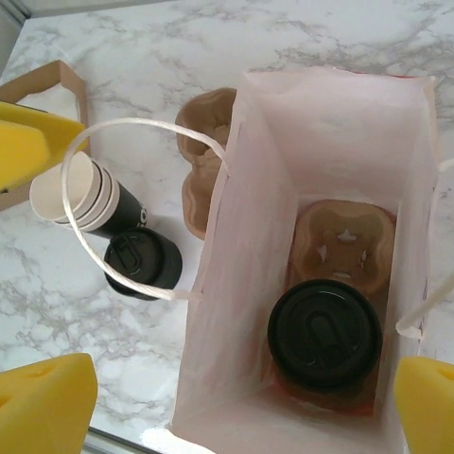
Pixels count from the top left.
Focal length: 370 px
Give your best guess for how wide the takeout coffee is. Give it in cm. 8.8 cm
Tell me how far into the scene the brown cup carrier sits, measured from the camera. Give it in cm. 43.9 cm
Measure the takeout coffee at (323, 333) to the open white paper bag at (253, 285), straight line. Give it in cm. 6.7 cm
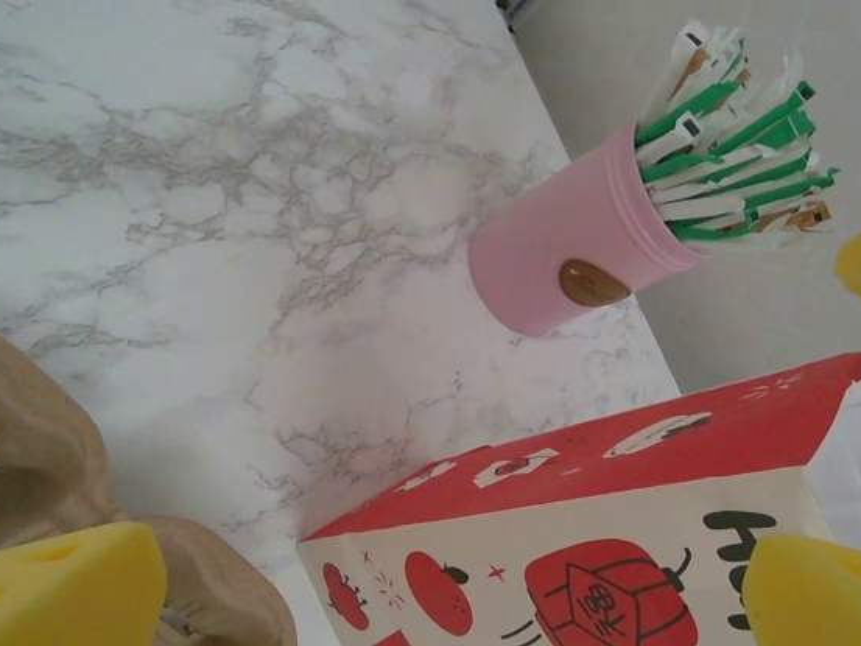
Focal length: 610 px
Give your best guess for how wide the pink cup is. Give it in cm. 9.6 cm
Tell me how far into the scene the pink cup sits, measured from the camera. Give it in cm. 42.3 cm
